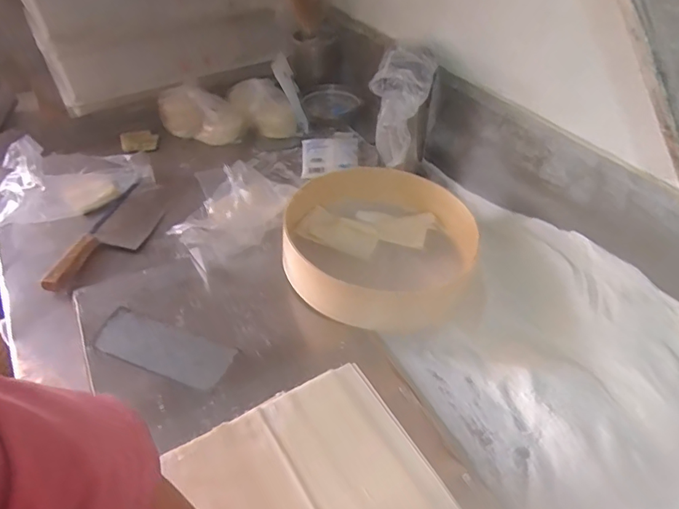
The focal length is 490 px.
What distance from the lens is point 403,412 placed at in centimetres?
59.6

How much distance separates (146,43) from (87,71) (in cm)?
14.9

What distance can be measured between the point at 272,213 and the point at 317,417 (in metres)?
0.351

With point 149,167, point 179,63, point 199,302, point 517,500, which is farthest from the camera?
point 179,63

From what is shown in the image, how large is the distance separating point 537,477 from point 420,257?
0.356 m

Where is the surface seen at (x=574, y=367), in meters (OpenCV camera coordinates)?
(0.309, 0.149, 0.649)

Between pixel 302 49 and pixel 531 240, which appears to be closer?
pixel 531 240

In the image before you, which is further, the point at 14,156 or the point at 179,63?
the point at 179,63

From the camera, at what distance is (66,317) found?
668 millimetres

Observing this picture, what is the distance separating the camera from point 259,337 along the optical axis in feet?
2.165

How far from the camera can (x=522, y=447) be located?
0.581 metres

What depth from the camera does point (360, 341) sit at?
2.175 feet

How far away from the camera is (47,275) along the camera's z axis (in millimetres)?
712

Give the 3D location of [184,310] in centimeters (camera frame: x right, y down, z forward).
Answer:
(-21.8, 7.9, 69.2)

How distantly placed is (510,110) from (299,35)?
0.523 metres

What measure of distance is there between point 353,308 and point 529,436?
10.48 inches

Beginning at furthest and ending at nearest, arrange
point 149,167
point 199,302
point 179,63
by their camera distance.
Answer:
1. point 179,63
2. point 149,167
3. point 199,302

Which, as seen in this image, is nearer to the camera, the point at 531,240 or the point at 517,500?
the point at 517,500

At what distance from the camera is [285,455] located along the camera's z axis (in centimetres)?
53.8

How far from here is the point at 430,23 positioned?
92.7 centimetres

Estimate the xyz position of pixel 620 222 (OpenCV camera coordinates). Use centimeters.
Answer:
(40.5, -4.6, 70.8)

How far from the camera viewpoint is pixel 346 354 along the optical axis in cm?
64.6

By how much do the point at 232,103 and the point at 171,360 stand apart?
0.627 metres
